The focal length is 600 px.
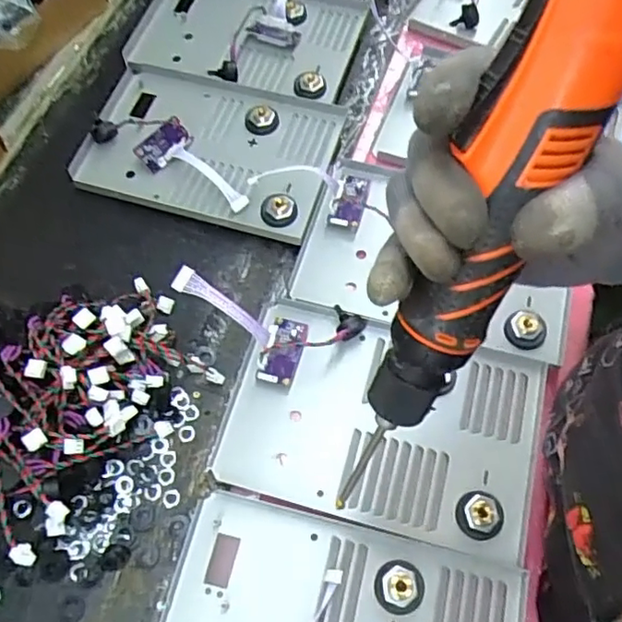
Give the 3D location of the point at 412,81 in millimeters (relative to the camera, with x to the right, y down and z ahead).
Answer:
(116, -264, 693)

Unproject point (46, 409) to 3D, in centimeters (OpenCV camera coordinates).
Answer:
(-21.1, 7.9, 48.1)

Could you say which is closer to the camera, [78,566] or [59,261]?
[78,566]

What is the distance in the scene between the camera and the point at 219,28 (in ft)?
2.538

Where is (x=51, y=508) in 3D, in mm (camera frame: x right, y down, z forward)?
(-202, 154, 468)

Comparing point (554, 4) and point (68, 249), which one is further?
point (68, 249)

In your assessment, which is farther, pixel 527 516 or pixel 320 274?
pixel 320 274

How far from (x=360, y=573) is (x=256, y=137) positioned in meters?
0.446

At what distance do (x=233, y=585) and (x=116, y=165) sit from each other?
42.6 cm

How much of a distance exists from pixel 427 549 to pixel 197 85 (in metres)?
0.530

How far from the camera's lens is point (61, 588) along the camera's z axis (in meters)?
0.478

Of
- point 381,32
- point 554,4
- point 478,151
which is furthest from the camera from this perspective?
point 381,32

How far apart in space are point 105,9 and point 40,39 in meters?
0.102

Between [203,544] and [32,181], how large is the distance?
16.05 inches

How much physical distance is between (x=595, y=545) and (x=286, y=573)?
0.826 ft

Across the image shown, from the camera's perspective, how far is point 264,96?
663mm

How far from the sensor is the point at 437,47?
0.743m

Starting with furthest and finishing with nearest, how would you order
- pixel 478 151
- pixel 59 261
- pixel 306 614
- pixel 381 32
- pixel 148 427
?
pixel 381 32 > pixel 59 261 > pixel 148 427 > pixel 306 614 > pixel 478 151

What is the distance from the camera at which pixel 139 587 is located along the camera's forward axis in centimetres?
48.0

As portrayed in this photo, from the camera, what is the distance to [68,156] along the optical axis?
64.3 centimetres

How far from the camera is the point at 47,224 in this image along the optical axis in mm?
605

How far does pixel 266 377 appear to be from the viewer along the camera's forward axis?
0.541 meters

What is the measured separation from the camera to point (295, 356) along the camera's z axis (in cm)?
54.8
